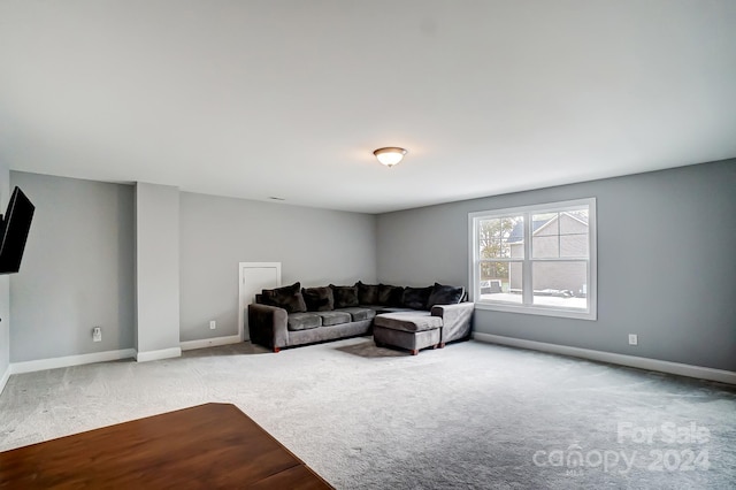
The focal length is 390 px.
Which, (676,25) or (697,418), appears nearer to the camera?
(676,25)

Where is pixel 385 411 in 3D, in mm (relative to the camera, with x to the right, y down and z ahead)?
(156, 1458, 3400)

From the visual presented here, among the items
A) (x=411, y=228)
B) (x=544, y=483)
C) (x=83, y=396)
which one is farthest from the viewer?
(x=411, y=228)

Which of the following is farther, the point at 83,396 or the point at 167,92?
the point at 83,396

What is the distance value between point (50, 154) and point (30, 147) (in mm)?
243

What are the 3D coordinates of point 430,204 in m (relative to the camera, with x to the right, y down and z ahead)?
(1.15, -0.75, 7.14)

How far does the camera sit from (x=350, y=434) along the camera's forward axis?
296 cm

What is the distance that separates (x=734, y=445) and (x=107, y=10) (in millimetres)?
4541

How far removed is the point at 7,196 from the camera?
4293 millimetres

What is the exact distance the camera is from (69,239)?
489 cm

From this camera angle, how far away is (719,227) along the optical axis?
4125 mm

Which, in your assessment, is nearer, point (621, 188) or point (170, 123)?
point (170, 123)

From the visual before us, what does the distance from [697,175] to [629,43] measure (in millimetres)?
3283

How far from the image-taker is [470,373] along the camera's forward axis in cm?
452

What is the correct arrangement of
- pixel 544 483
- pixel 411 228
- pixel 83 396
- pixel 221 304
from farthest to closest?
1. pixel 411 228
2. pixel 221 304
3. pixel 83 396
4. pixel 544 483

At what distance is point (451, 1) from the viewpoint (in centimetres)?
165

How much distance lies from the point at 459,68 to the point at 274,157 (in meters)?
2.31

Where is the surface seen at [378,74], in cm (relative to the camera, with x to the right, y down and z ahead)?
(6, -100, 227)

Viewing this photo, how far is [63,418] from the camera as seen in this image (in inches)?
128

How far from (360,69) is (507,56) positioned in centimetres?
81

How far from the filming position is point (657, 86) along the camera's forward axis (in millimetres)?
2434

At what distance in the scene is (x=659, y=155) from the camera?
395 centimetres

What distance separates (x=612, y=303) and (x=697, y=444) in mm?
2404
